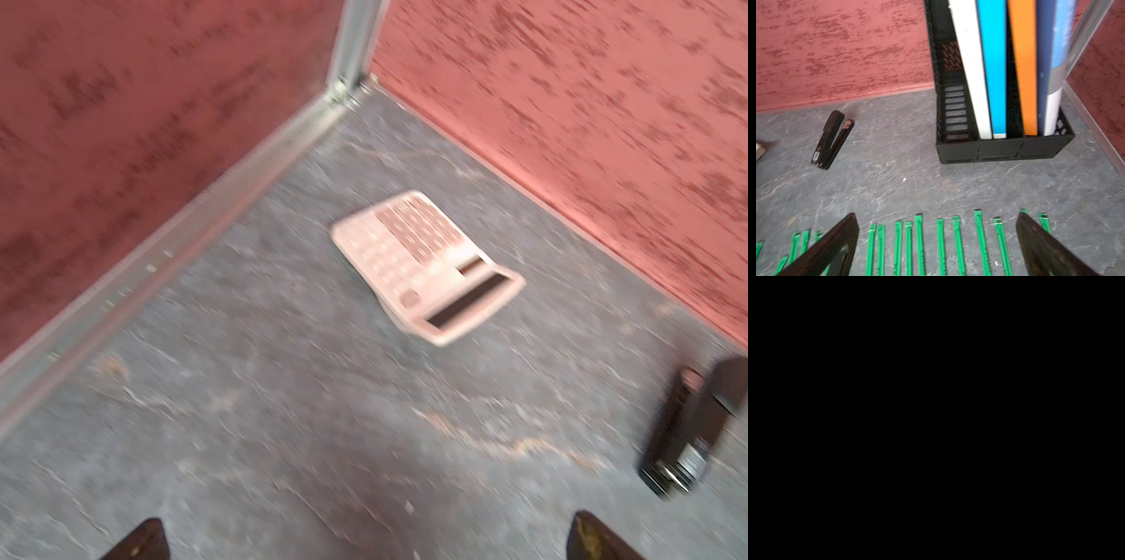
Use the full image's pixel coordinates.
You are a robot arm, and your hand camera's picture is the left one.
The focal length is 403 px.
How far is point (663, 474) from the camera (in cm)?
34.5
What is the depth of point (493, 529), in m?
0.300
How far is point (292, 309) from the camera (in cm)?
32.8
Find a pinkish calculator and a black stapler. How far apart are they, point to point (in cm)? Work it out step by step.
Pinkish calculator: pixel (424, 266), depth ≈ 35.9 cm
Black stapler: pixel (692, 430), depth ≈ 34.8 cm
Difference in the image plane ≈ 26.7 cm
Depth difference = 35.9 − 34.8 = 1.1 cm
Distance = √(difference in the image plane² + depth difference²) = √(26.7² + 1.1²) = 26.7 cm
